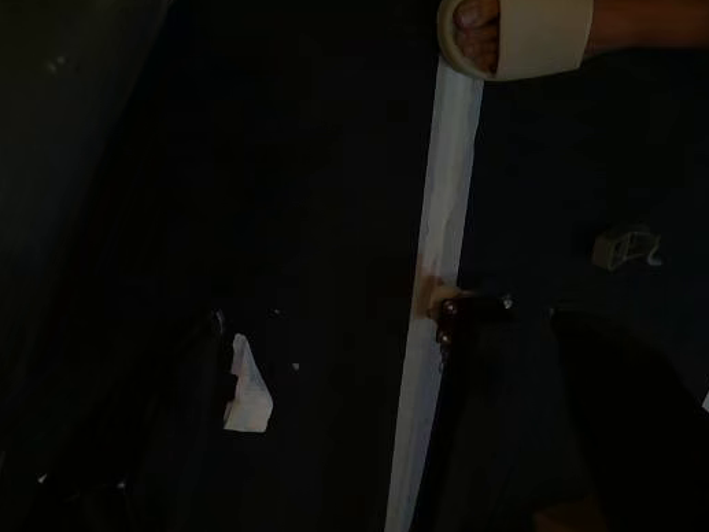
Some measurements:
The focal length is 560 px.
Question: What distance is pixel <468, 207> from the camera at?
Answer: ~56.7 cm

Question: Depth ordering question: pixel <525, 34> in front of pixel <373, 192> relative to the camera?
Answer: Yes

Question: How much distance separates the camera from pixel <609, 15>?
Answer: ~46.3 cm

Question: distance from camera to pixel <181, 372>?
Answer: ~8.9 cm

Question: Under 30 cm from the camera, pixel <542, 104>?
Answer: No

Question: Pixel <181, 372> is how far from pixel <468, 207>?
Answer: ~50.5 cm

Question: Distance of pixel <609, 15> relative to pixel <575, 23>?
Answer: ~3.2 cm

